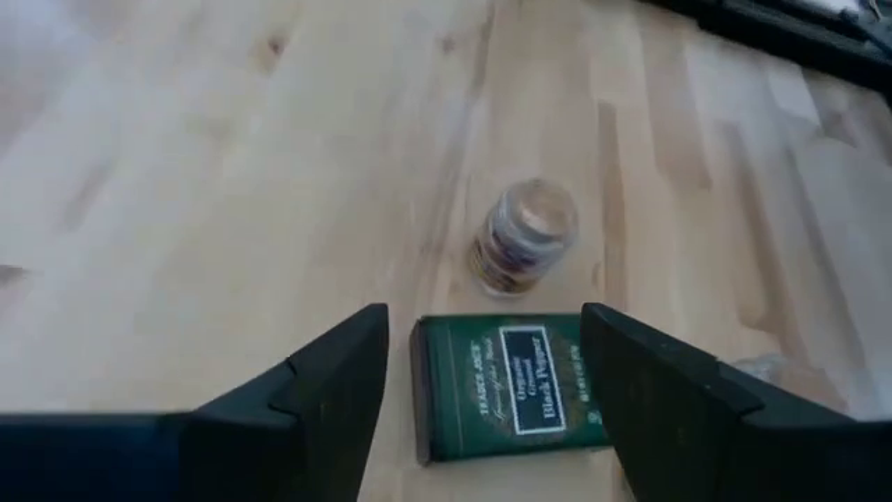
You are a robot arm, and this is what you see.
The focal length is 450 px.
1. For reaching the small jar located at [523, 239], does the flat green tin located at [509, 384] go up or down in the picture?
up
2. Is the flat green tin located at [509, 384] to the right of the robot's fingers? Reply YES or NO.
YES
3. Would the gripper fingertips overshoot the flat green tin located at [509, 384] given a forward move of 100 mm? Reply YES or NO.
YES
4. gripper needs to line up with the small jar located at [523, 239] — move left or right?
right
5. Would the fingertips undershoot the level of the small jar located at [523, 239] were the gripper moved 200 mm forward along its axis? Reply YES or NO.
NO
